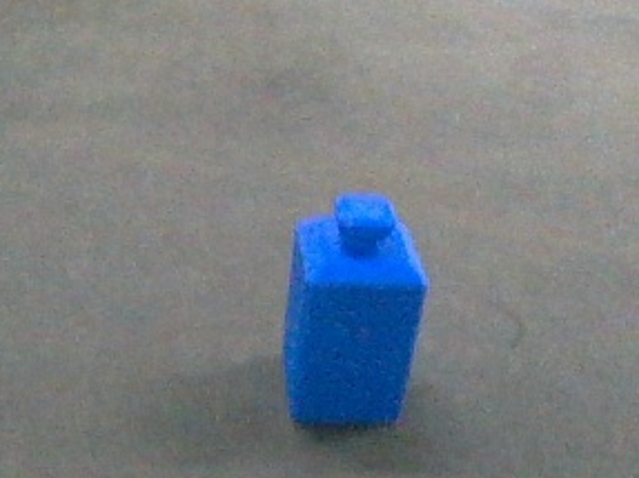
<question>distance from camera to the surface at x=25, y=178?
A: 143.4 cm B: 33.1 cm C: 88.0 cm D: 53.9 cm</question>
<answer>D</answer>
<question>Is the separation between the surface at x=579, y=245 and the camera under 100 cm?
A: No B: Yes</question>
<answer>B</answer>
<question>Which is nearer to the camera, would you say: the surface at x=277, y=207 or the surface at x=555, y=74?
A: the surface at x=555, y=74 B: the surface at x=277, y=207</question>
<answer>B</answer>
<question>What's the depth to the surface at x=250, y=110?
A: 40.1 cm B: 67.7 cm C: 114.4 cm</question>
<answer>B</answer>
<question>Tell me which of the surface at x=312, y=47 and the surface at x=531, y=463 is more distant from the lens.
A: the surface at x=531, y=463 B: the surface at x=312, y=47</question>
<answer>B</answer>
